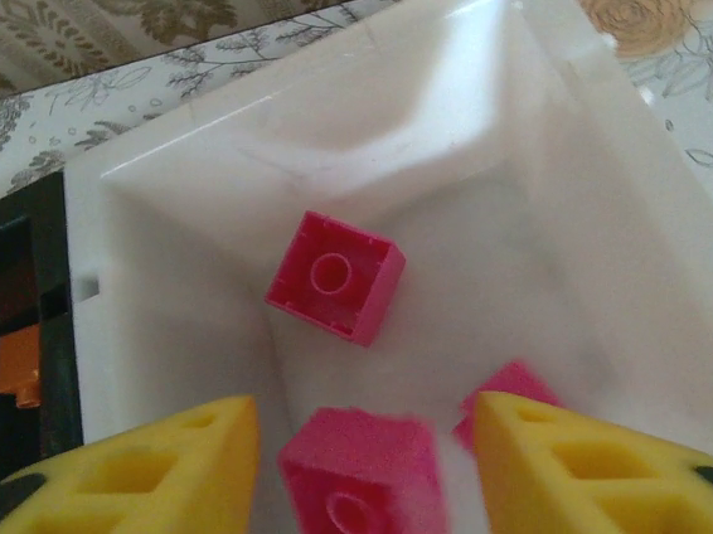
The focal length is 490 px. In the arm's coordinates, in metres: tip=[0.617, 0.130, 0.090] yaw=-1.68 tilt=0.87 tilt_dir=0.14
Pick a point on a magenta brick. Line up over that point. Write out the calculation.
Magenta brick: at (335, 281)
Where the gripper would land: (425, 423)
Gap right in the picture ≈ -0.021 m
Gap up in the picture ≈ 0.041 m
Picture right, in the arm's axes = (cos(yaw), sin(yaw)) = (cos(-1.68), sin(-1.68)) = (-0.109, -0.994)
Picture up, in the arm's axes = (-sin(yaw), cos(yaw)) = (0.994, -0.109)
Move = gap right * picture right + gap up * picture up = -0.021 * (-0.109, -0.994) + 0.041 * (0.994, -0.109) = (0.043, 0.016) m
Goal = tip + move = (0.617, 0.130) + (0.043, 0.016) = (0.660, 0.146) m
Distance to move = sqrt(0.043^2 + 0.016^2) = 0.046 m
Lined up to begin with (within 0.02 m)? 0.046 >= 0.02, so no
